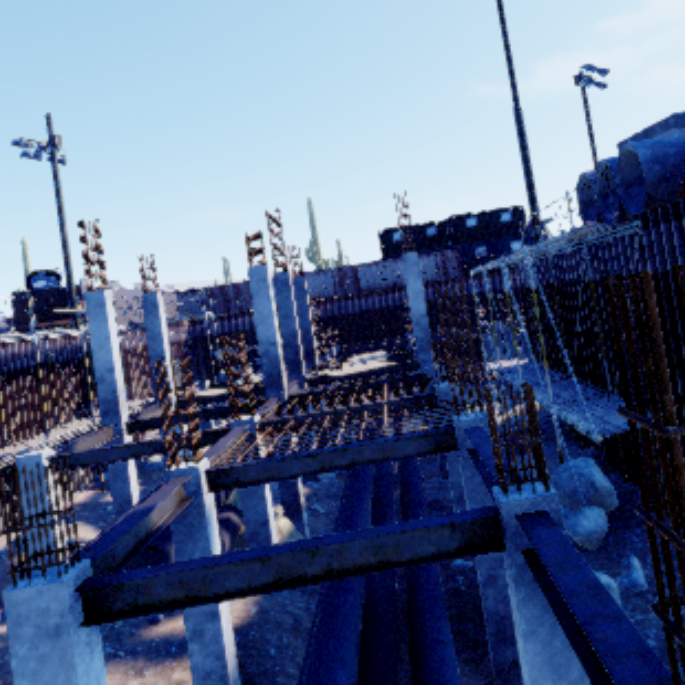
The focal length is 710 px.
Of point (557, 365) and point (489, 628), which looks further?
point (557, 365)

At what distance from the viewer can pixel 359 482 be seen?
1851cm

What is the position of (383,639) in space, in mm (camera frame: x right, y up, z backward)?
(731, -4442, -11421)

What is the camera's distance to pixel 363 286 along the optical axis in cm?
5430

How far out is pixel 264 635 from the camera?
51.5 ft

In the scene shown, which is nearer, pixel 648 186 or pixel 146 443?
pixel 648 186

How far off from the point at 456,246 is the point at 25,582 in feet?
159

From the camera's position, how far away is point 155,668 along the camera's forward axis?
49.4 feet

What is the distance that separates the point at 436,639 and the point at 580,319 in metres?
11.2

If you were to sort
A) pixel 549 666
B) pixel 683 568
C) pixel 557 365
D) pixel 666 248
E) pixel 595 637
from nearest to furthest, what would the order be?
pixel 683 568 < pixel 595 637 < pixel 549 666 < pixel 666 248 < pixel 557 365

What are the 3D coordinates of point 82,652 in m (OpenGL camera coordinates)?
(-2.52, -3.04, -7.92)

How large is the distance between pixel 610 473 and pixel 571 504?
8.75 feet

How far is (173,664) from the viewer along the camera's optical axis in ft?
49.5

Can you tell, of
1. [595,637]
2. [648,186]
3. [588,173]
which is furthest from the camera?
[588,173]

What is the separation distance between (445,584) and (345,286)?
3702cm

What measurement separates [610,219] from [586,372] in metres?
4.90

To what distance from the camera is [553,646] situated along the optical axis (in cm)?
742

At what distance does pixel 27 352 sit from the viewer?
30293 mm

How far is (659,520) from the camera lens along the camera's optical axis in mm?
2687

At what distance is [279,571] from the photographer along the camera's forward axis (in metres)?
7.85

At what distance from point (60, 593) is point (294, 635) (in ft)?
29.7

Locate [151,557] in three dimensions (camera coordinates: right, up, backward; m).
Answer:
(-4.49, -5.10, -18.81)

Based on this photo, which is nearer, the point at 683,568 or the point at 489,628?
the point at 683,568
